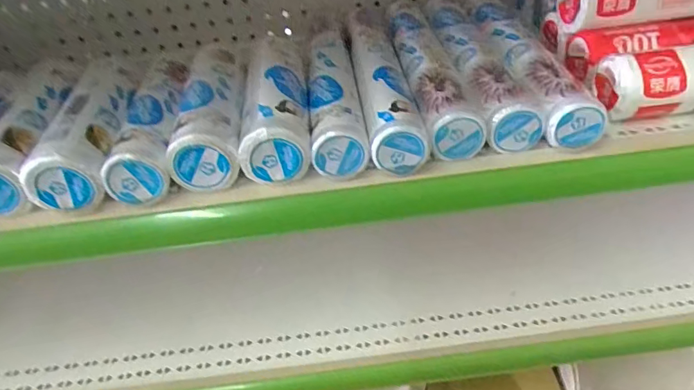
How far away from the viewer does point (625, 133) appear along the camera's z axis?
0.438 meters

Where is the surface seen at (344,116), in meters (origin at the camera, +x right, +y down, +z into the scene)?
(-0.002, -0.064, 0.402)

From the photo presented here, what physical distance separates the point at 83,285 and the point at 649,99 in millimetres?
748

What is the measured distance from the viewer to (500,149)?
41.6 centimetres

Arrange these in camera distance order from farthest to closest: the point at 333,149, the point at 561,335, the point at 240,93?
the point at 561,335, the point at 240,93, the point at 333,149

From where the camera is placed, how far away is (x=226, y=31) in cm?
66.6

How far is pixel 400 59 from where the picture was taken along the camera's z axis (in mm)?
520

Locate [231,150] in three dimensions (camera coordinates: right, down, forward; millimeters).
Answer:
(-92, -36, 391)

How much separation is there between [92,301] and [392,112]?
60.9cm

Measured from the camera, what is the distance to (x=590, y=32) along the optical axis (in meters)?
0.463

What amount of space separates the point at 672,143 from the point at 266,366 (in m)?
0.504

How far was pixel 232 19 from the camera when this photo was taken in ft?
2.158

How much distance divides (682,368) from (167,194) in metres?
0.839

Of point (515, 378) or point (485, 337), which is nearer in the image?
point (485, 337)

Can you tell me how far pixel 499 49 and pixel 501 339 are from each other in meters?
0.347

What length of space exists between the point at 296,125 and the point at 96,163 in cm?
16.3

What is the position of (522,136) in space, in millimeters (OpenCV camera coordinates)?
(146, -49, 409)

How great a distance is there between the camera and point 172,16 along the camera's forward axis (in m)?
0.645

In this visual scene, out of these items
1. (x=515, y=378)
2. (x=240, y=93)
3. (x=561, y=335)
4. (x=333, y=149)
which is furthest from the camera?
(x=515, y=378)

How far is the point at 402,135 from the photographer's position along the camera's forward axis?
390mm

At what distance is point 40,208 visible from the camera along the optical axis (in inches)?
16.19

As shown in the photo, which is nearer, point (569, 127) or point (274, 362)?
point (569, 127)

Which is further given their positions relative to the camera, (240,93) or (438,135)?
(240,93)
